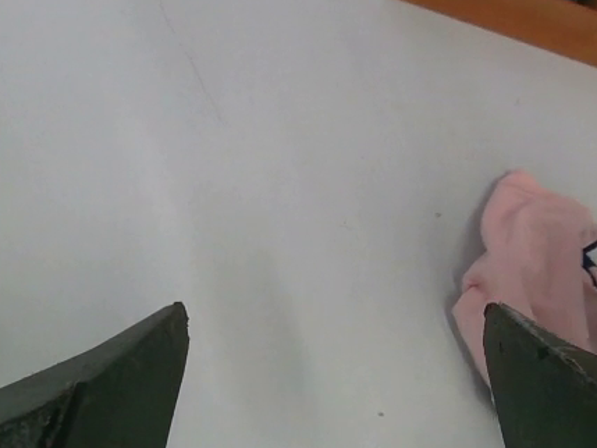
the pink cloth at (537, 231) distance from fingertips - 29.3 cm
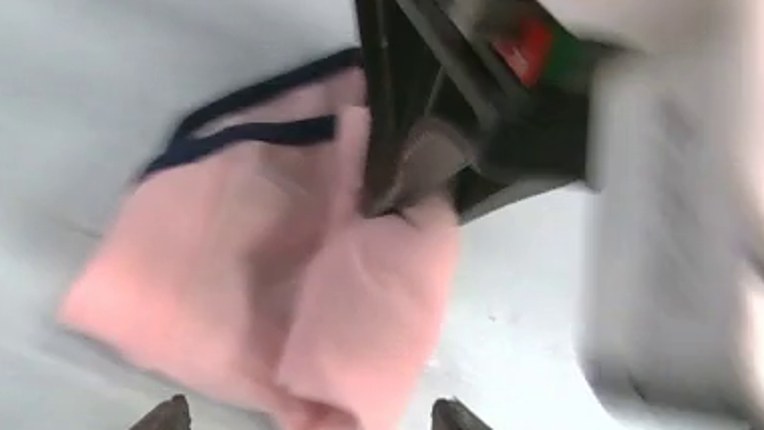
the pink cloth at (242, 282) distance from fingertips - 7.6 cm
